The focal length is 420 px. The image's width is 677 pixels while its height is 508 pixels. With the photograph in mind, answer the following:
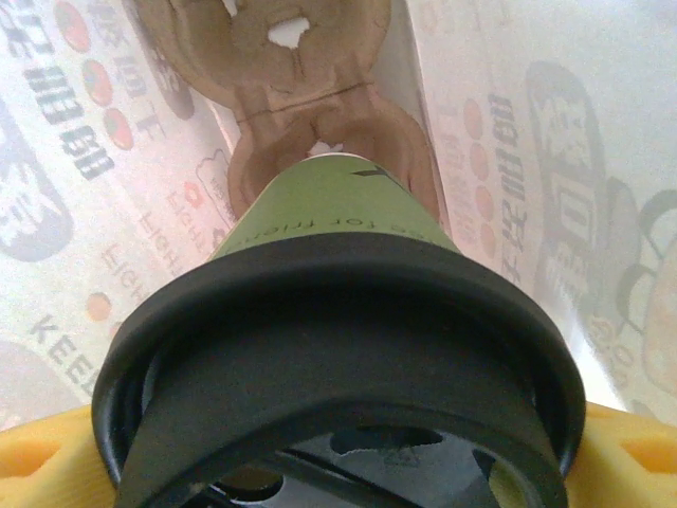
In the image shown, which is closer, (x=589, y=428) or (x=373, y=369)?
(x=373, y=369)

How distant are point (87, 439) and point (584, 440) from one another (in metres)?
0.084

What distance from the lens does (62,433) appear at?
7.2cm

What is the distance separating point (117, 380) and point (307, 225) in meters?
0.037

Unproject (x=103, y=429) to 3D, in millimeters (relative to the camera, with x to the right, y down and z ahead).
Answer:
(-39, 28, 68)

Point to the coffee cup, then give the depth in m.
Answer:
[328,212], 0.076 m

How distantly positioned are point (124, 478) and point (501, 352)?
0.058 metres

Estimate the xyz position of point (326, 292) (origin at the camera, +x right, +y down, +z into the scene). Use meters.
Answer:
(-0.002, 0.005, 0.059)

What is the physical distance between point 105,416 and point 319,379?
40 millimetres

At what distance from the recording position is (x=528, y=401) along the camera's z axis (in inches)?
2.47

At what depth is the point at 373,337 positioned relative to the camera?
54 mm

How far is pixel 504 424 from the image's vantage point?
5.3 centimetres

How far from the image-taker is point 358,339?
0.175 ft

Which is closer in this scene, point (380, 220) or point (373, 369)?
point (373, 369)

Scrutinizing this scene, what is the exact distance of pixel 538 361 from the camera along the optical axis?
6.3 cm

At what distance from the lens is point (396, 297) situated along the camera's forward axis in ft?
0.195

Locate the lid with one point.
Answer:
[339,307]

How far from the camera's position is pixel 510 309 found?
5.8 centimetres

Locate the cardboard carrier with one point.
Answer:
(296, 85)
